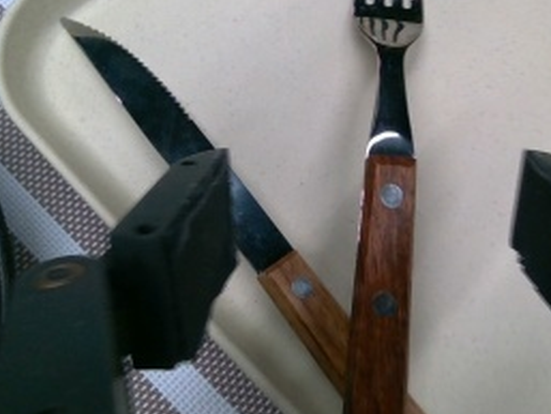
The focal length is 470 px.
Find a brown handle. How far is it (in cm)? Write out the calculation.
Position in the image: (378, 327)
Opposite edges: (354, 297), (408, 299)
Apparent size = √((408 − 354)² + (299 − 297)²) = 54 px
Actual size ≈ 1.3 cm
Distance from the camera = focal length × actual size ÷ apparent size = 470 × 1.3 ÷ 54 = 11.3 cm
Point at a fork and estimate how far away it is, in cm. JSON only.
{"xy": [389, 16], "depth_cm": 15.6}
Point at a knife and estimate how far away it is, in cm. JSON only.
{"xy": [307, 305], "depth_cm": 12.5}
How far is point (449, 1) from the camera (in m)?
0.164
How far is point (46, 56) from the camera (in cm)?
14.8
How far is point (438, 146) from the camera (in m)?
0.152
